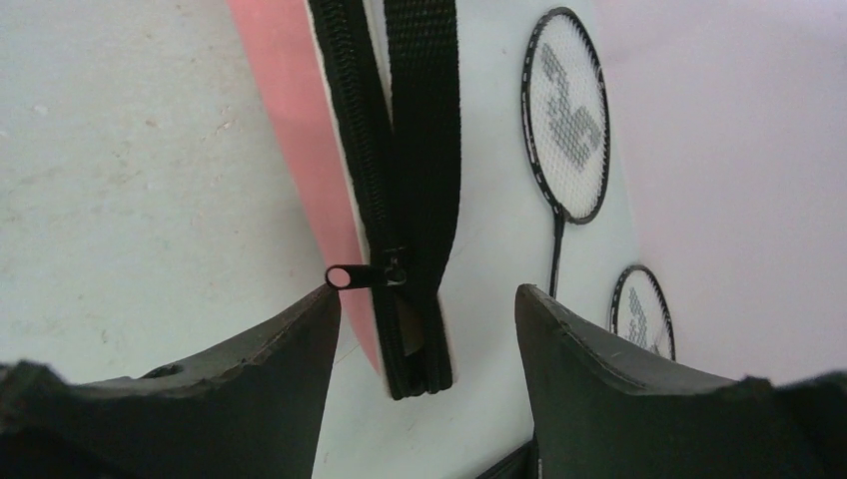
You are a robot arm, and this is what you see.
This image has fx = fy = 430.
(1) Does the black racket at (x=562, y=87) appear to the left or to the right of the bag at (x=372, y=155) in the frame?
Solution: right
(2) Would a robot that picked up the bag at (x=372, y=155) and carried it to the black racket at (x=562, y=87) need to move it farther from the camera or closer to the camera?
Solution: farther
